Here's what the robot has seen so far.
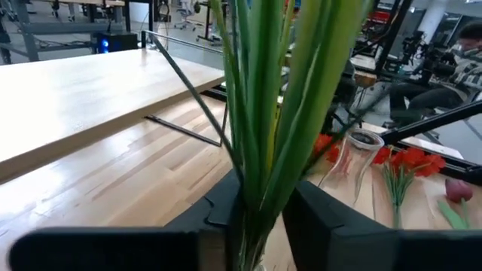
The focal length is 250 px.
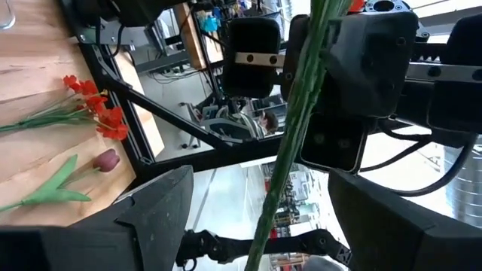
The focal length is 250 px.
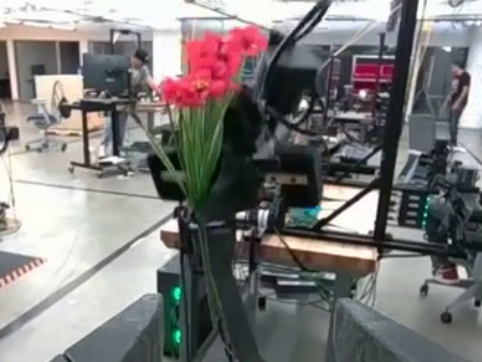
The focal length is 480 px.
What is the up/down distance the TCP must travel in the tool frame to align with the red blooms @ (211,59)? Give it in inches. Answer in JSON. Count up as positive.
{"up_in": 2.4}
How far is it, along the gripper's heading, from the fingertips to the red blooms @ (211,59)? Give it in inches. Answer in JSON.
{"answer_in": 13.4}
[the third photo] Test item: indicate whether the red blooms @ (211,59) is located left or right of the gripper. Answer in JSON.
{"answer": "left"}
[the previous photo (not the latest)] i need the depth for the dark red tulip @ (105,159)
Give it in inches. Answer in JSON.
{"answer_in": 17.7}
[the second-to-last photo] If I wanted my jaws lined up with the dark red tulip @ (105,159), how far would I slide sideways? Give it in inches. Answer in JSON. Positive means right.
{"right_in": -10.4}
